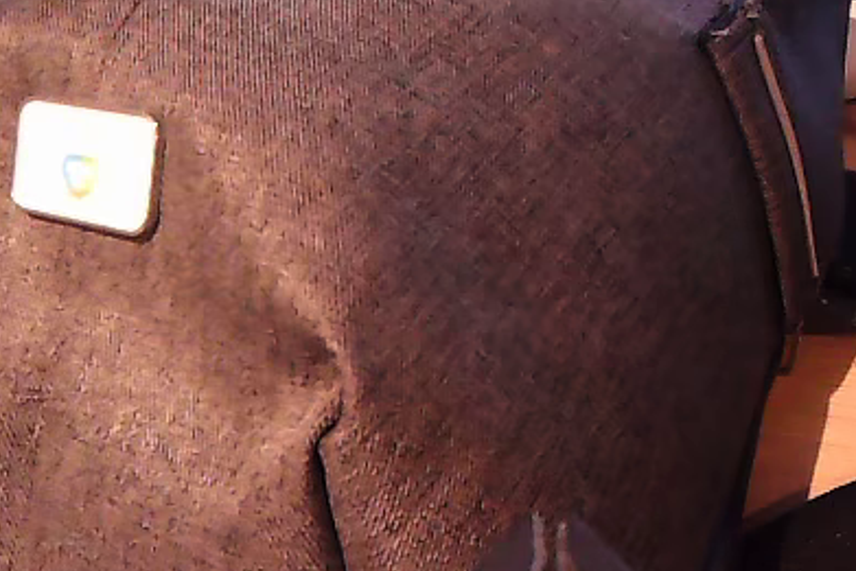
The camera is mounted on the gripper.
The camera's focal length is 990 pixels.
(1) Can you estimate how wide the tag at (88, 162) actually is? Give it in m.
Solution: 0.03m
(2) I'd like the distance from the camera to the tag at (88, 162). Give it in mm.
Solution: 231mm
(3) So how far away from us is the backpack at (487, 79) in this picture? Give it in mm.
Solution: 254mm
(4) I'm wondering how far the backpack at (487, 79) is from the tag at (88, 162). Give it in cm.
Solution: 10cm
